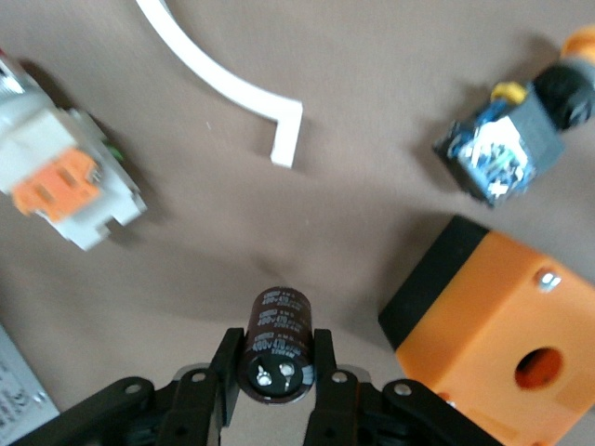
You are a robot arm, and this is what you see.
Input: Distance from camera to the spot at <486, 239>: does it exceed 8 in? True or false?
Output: false
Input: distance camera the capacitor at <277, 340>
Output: 5.3 in
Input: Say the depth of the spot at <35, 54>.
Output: 5.9 in
